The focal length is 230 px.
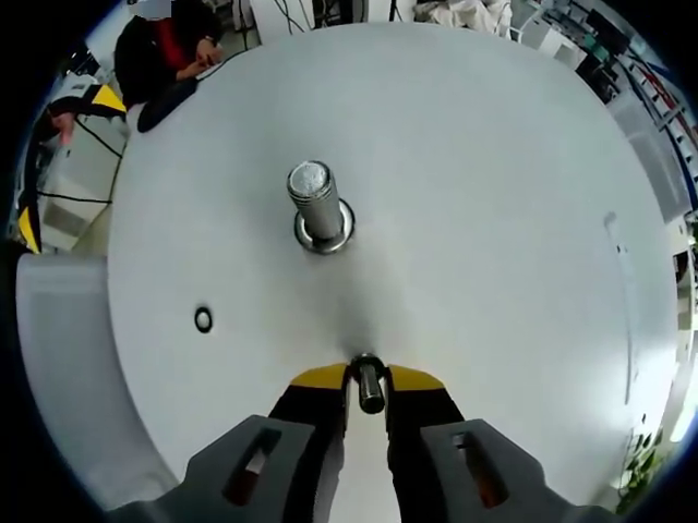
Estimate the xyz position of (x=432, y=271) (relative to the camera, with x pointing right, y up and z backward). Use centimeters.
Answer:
(4.9, -0.3, -14.5)

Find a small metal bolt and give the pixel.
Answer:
(370,386)

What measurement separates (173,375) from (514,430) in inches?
11.26

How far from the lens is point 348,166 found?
0.16 m

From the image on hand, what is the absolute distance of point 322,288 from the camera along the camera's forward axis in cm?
14.4

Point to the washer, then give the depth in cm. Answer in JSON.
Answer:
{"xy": [204, 318], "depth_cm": 14.0}

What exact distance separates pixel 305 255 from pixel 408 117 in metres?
0.15

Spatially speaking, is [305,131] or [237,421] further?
[305,131]

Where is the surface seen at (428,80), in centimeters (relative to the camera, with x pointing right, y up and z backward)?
(7.9, 20.8, -18.5)

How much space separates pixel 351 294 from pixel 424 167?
0.362 feet

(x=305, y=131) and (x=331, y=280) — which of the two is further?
(x=305, y=131)

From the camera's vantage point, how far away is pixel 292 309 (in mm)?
142

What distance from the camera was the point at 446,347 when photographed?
0.14m

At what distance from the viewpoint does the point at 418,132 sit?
0.17 m

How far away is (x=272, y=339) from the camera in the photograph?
0.14m

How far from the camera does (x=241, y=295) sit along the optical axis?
0.471 feet

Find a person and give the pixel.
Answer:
[165, 56]

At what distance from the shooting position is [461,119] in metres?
0.17

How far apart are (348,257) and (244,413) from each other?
136mm
